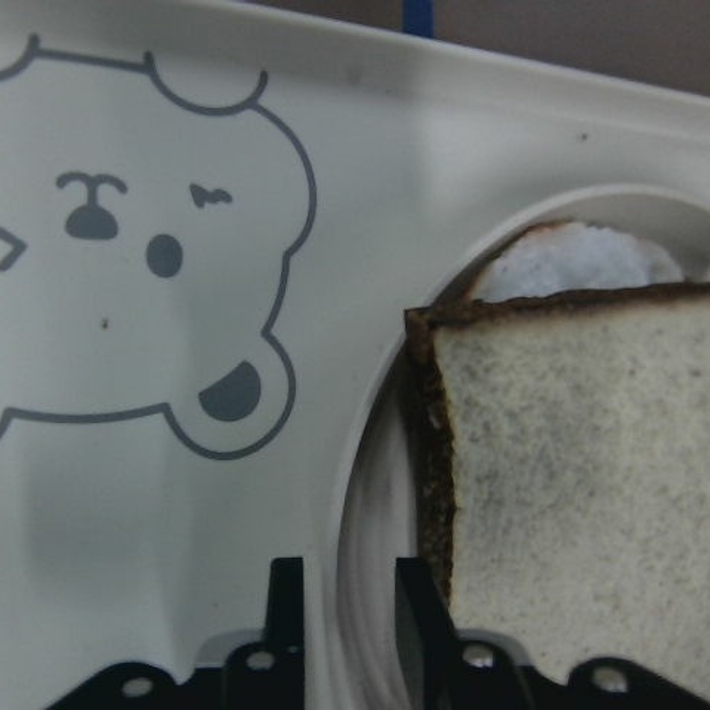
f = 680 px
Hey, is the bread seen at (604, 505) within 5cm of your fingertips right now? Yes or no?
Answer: no
